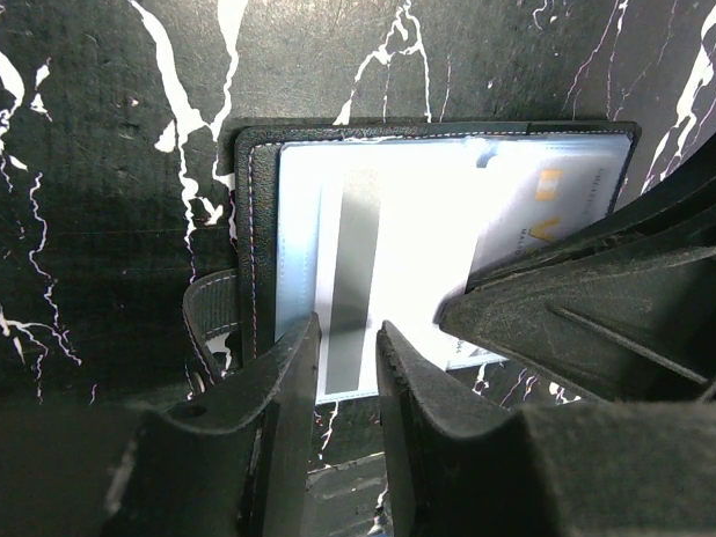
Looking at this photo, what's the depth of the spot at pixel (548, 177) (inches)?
6 inches

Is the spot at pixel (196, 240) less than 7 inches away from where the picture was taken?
Yes

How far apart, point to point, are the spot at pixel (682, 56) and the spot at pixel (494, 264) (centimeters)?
12 centimeters

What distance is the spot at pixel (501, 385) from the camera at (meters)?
0.23 meters

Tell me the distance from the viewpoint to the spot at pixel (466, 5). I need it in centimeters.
13 centimeters

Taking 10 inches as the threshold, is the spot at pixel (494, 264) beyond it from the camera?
No

